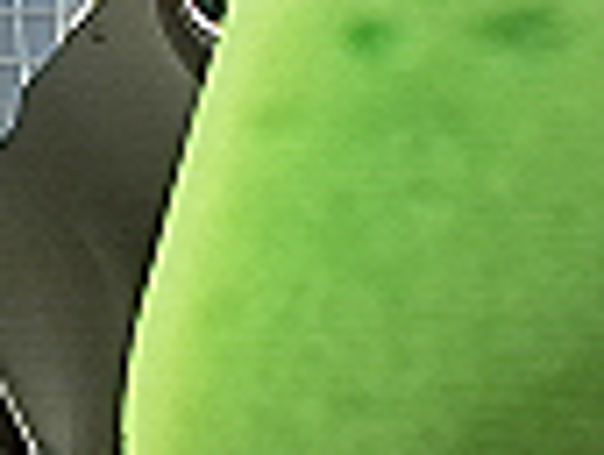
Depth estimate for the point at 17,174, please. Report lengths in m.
0.431

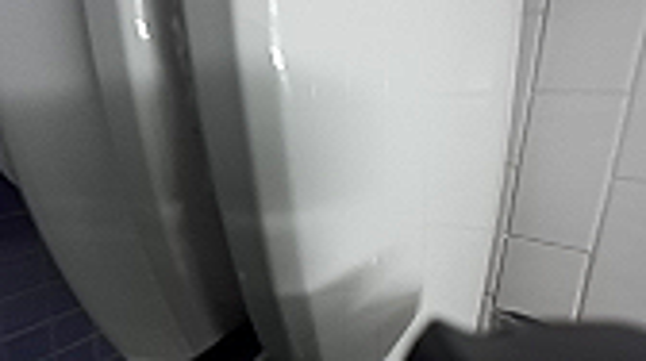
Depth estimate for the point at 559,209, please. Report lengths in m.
0.402

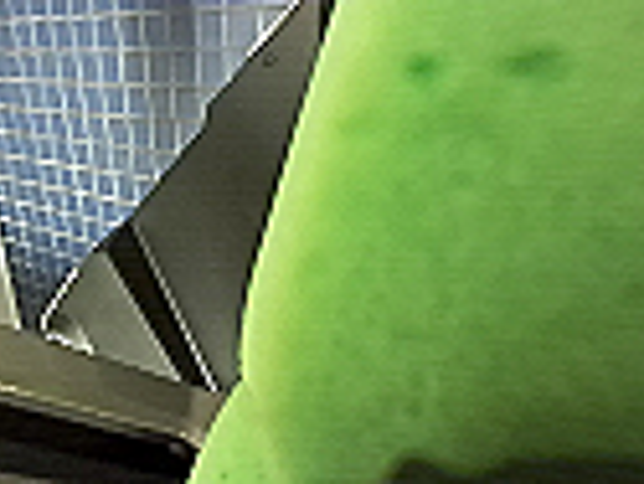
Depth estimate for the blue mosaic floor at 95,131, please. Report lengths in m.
0.785

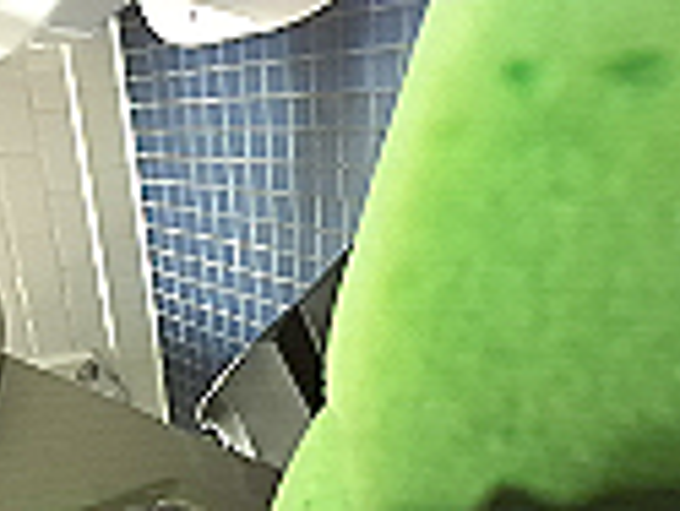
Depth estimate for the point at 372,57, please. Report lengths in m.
0.660

